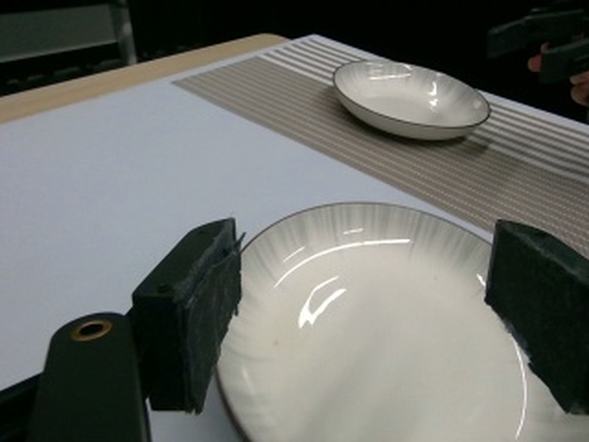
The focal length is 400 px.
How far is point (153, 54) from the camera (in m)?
1.865
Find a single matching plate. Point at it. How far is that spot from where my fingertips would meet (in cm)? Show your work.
Where the fingertips would meet: at (363, 247), depth: about 11.4 cm
Single matching plate: at (413, 96), depth: about 52.0 cm
Forward = object depth - fingertip depth = 52.0 - 11.4 = 40.6 cm
Right of the fingertips: about 9.9 cm
Down from the fingertips: about -17.0 cm
Straight-line distance = sqrt(forward^2 + right^2 + down^2) = sqrt(40.6^2 + 9.9^2 + (-17.0)^2) = 45.1 cm
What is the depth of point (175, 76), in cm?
46.6
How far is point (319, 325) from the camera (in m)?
0.216
